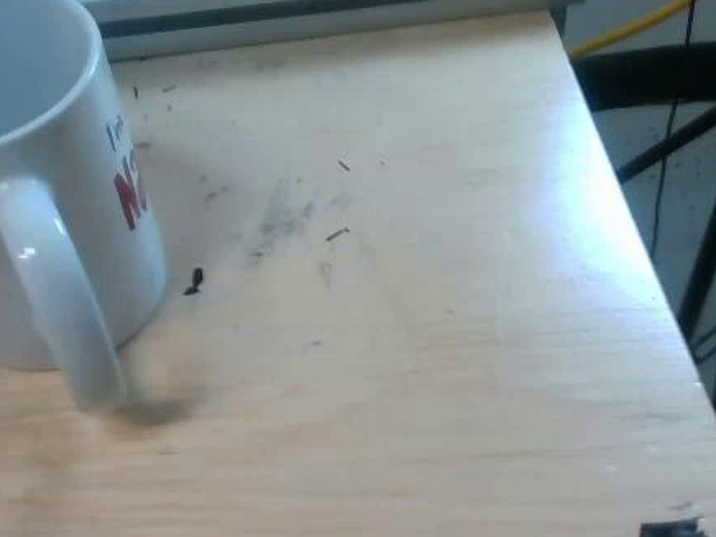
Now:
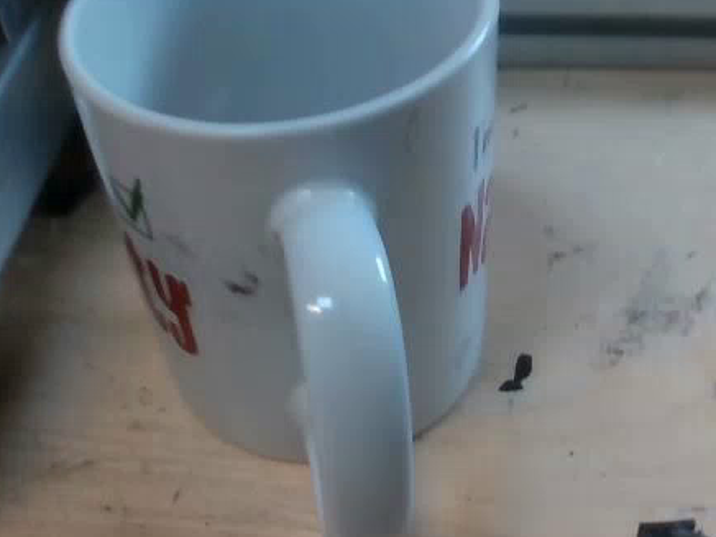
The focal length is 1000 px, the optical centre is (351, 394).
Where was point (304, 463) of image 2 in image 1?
[57, 369]
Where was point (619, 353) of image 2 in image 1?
[259, 255]
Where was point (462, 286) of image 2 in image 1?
[132, 229]
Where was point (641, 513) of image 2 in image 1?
[283, 354]
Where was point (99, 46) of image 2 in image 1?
out of view
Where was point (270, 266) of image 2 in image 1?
out of view
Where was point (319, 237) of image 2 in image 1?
[19, 214]
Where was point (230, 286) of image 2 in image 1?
out of view
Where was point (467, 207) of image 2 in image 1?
[117, 176]
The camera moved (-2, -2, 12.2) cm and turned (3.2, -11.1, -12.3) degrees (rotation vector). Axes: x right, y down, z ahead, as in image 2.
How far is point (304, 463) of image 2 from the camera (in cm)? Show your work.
In image 1: (57, 369)
Lens distortion: small
With the camera's turn undone = (57, 369) rotated by (-3.2, 11.1, 12.3) degrees = (263, 385)
Disparity in y = 385 - 463 = -78 px
Pixels from centre = 385 - 394 = -9 px
Depth = (focal length × move down - pixels from centre × move ahead) / disparity = (1000 × (-2) - (-9) × 12.2) / (-78) = (-2000 - (-109.8)) / (-78) = -1890.2 / (-78) = 24.2 cm
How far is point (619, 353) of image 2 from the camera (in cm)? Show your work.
In image 1: (259, 255)
Lens distortion: small
With the camera's turn undone = (259, 255) rotated by (-3.2, 11.1, 12.3) degrees = (478, 315)
Disparity in x = 478 - 619 = -141 px
Pixels from centre = 478 - 351 = 127 px
Depth = (focal length × move right - pixels from centre × move ahead) / disparity = (1000 × (-2) - 127 × 12.2) / (-141) = (-2000 - 1549.4) / (-141) = -3549.4 / (-141) = 25.2 cm
